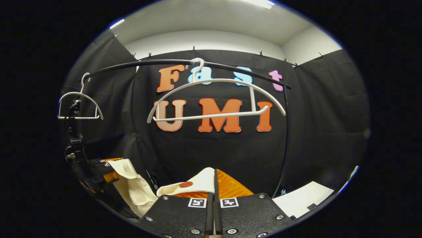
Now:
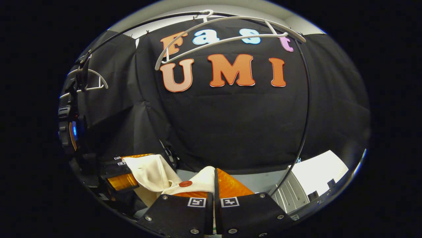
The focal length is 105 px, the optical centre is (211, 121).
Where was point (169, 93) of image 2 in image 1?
[160, 130]
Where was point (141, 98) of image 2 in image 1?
[133, 128]
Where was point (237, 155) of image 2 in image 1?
hidden
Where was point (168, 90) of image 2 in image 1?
[159, 128]
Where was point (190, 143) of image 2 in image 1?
[175, 178]
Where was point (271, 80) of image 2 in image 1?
[257, 126]
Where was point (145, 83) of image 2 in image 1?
[139, 115]
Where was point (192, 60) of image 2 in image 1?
[184, 101]
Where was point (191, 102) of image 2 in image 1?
[179, 142]
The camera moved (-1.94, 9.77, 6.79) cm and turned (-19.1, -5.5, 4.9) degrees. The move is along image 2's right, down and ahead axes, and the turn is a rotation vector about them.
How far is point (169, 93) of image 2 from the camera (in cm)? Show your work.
Same point in image 1: (160, 130)
Lens distortion: too large to triangulate
Depth ≈ 78.6 cm
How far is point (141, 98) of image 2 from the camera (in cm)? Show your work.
Same point in image 1: (133, 128)
Lens distortion: too large to triangulate
Depth ≈ 76.0 cm
